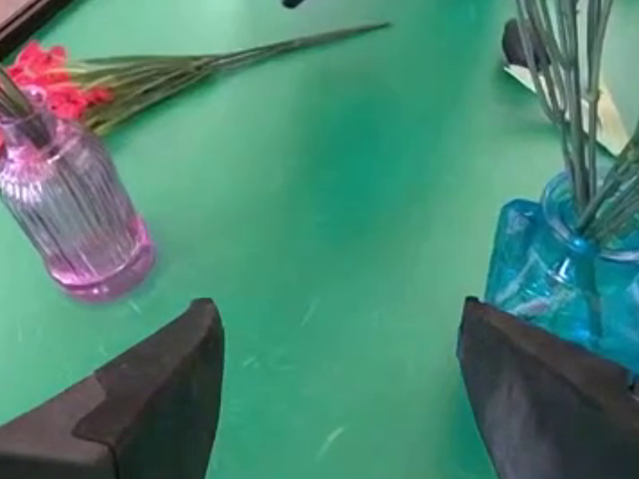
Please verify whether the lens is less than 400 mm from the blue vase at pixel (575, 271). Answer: yes
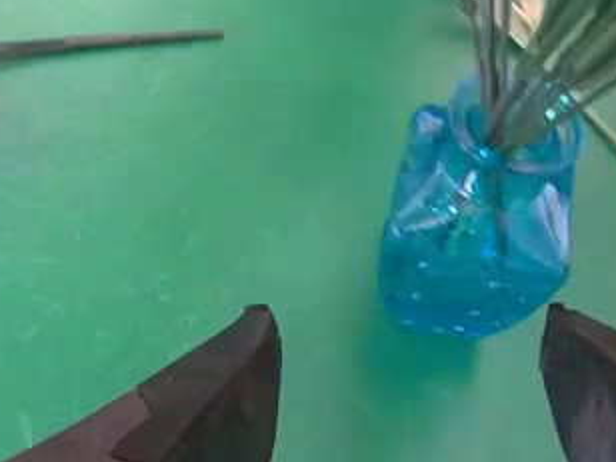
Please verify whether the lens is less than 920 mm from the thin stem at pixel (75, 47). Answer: yes
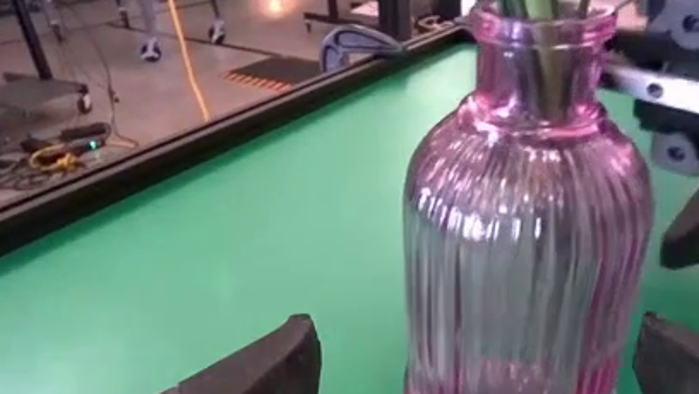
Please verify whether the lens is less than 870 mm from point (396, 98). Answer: yes
